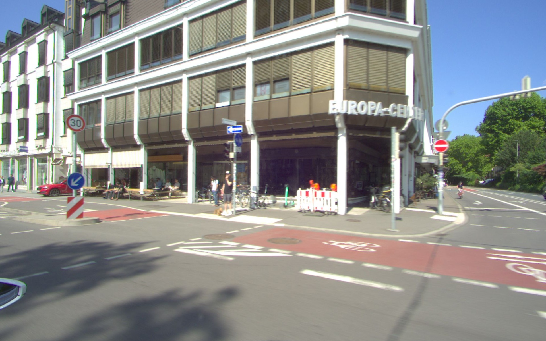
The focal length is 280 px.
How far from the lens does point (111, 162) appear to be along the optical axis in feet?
69.9

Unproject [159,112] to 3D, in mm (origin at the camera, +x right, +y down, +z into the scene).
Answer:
(-7323, -3905, 18039)

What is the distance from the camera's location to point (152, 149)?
892 inches

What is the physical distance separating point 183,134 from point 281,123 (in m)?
6.72

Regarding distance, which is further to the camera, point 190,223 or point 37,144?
point 37,144

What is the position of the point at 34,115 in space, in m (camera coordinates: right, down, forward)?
(-23.69, -5.74, 27.66)

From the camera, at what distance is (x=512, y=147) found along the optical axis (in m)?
61.6

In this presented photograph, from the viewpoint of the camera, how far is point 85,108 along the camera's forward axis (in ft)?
76.6

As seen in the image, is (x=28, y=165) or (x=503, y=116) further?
(x=503, y=116)

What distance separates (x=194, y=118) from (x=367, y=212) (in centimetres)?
1073

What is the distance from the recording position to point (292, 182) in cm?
1868

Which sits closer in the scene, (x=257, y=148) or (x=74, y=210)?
(x=74, y=210)

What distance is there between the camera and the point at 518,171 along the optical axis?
56.2 m

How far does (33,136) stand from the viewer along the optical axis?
27.6 meters

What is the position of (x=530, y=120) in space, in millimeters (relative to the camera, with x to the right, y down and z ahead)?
(64196, -13152, 69657)

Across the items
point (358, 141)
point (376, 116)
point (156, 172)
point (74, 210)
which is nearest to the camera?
point (74, 210)

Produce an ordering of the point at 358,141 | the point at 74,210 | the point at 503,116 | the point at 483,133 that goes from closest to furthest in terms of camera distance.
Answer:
the point at 74,210 → the point at 358,141 → the point at 503,116 → the point at 483,133

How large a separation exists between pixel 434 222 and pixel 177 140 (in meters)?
14.6

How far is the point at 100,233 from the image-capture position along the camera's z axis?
26.0 ft

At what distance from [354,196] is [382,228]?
6968mm

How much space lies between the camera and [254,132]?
14451mm

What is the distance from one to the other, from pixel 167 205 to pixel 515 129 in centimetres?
8651

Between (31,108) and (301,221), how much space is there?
3172 cm
